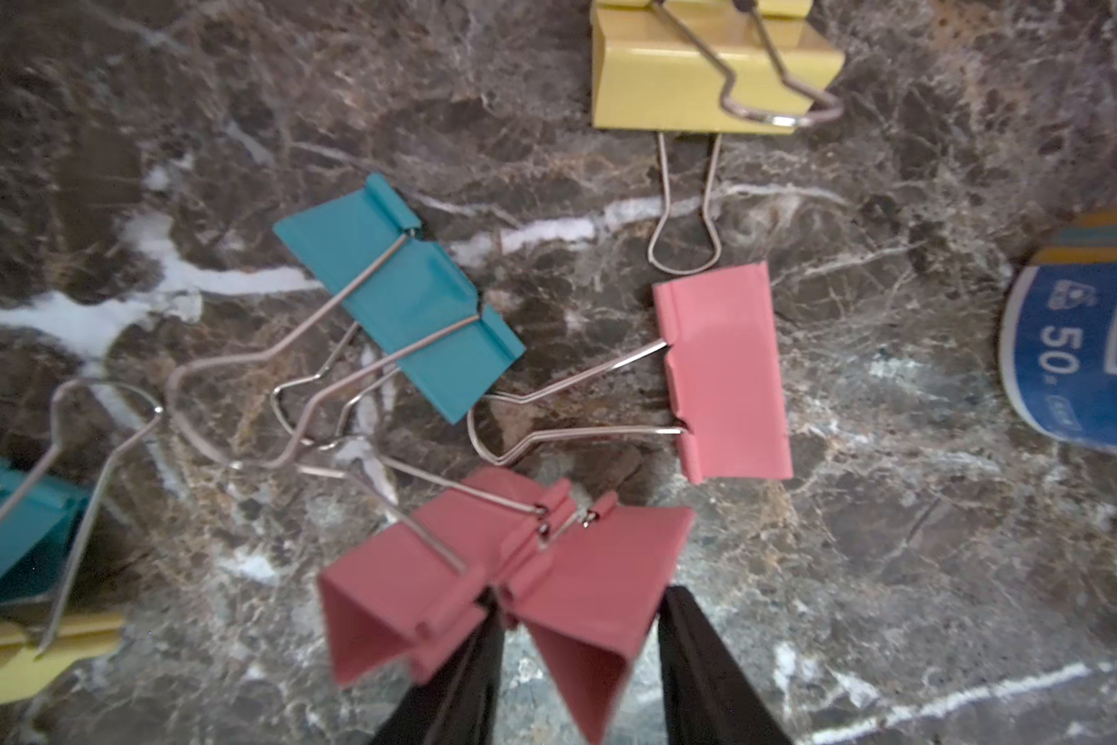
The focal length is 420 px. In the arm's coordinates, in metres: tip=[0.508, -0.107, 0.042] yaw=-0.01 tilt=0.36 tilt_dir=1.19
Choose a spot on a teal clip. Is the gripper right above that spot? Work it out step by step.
Teal clip: at (419, 293)
Where the gripper would land: (570, 544)
Offset right in the image ≈ -0.035 m
Offset up in the image ≈ 0.067 m
Image right, in the arm's axes = (cos(yaw), sin(yaw)) = (cos(-0.01), sin(-0.01)) = (1.000, -0.010)
Image up, in the arm's axes = (-sin(yaw), cos(yaw)) = (0.010, 1.000)
Move = offset right · image right + offset up · image up = -0.035 · (1.000, -0.010) + 0.067 · (0.010, 1.000) = (-0.034, 0.067) m
Goal = tip + move = (0.508, -0.107) + (-0.034, 0.067) = (0.474, -0.040) m
Distance to move = √((-0.034)² + 0.067²) = 0.075 m
Lined up (within 0.02 m)? 0.075 ≥ 0.02, so no
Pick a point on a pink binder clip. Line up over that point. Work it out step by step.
Pink binder clip: at (717, 306)
Where the gripper would land: (570, 544)
Offset right in the image ≈ 0.033 m
Offset up in the image ≈ 0.063 m
Image right, in the arm's axes = (cos(yaw), sin(yaw)) = (cos(-0.01), sin(-0.01)) = (1.000, -0.010)
Image up, in the arm's axes = (-sin(yaw), cos(yaw)) = (0.010, 1.000)
Move = offset right · image right + offset up · image up = 0.033 · (1.000, -0.010) + 0.063 · (0.010, 1.000) = (0.034, 0.063) m
Goal = tip + move = (0.508, -0.107) + (0.034, 0.063) = (0.542, -0.044) m
Distance to move = √(0.034² + 0.063²) = 0.072 m
Lined up before the move (within 0.02 m)? 0.072 ≥ 0.02, so no
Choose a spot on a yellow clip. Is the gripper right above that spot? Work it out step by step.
Yellow clip: at (89, 634)
Where the gripper would land: (570, 544)
Offset right in the image ≈ -0.115 m
Offset up in the image ≈ -0.008 m
Image right, in the arm's axes = (cos(yaw), sin(yaw)) = (cos(-0.01), sin(-0.01)) = (1.000, -0.010)
Image up, in the arm's axes = (-sin(yaw), cos(yaw)) = (0.010, 1.000)
Move = offset right · image right + offset up · image up = -0.115 · (1.000, -0.010) + (-0.008) · (0.010, 1.000) = (-0.115, -0.007) m
Goal = tip + move = (0.508, -0.107) + (-0.115, -0.007) = (0.393, -0.114) m
Distance to move = √((-0.115)² + (-0.007)²) = 0.115 m
Lined up (within 0.02 m)? 0.115 ≥ 0.02, so no
